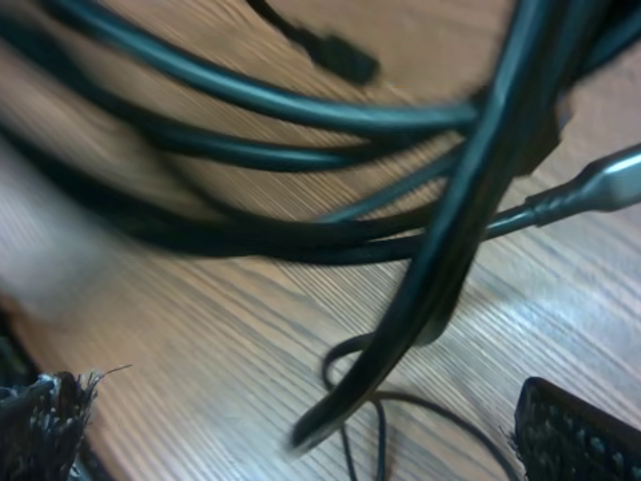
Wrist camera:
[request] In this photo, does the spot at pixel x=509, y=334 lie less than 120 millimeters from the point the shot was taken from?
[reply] No.
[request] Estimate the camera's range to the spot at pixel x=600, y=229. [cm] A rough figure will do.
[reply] Around 27 centimeters.
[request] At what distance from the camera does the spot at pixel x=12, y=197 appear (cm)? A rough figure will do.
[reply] Around 43 centimeters.
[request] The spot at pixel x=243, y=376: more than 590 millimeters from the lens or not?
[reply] No.
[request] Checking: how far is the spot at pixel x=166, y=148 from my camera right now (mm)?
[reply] Around 381 millimeters.
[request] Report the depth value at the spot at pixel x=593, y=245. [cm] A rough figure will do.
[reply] Around 27 centimeters.
